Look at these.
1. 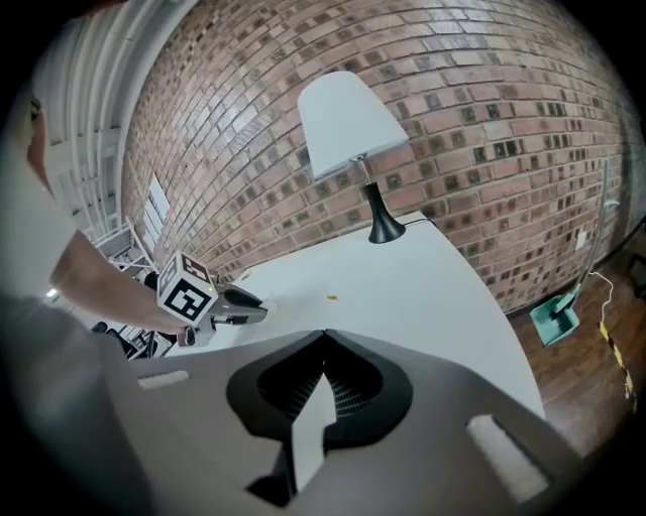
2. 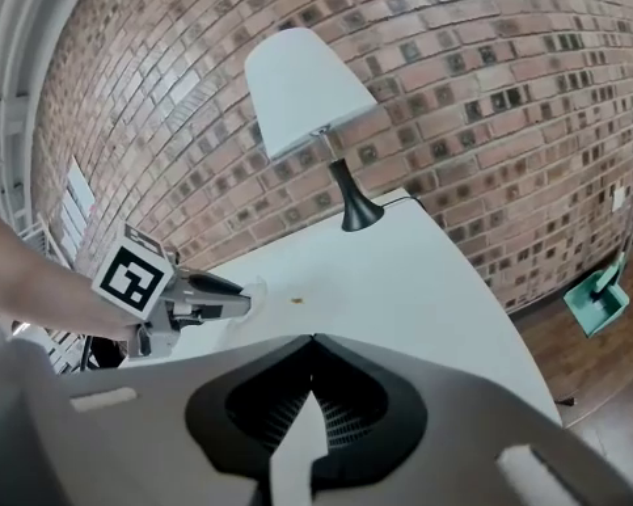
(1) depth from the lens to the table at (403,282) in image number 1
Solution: 21.3 centimetres
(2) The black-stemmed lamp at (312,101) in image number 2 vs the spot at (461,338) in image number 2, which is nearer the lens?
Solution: The spot at (461,338) in image number 2
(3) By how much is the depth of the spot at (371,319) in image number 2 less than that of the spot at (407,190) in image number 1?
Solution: 19.7 centimetres
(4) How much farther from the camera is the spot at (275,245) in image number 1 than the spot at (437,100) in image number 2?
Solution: 30.2 centimetres
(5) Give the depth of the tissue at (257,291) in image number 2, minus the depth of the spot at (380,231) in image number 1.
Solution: -7.5 centimetres
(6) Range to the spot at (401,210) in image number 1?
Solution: 43.0 centimetres
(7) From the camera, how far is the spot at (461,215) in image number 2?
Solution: 46.3 centimetres
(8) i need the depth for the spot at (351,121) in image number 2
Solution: 39.8 centimetres
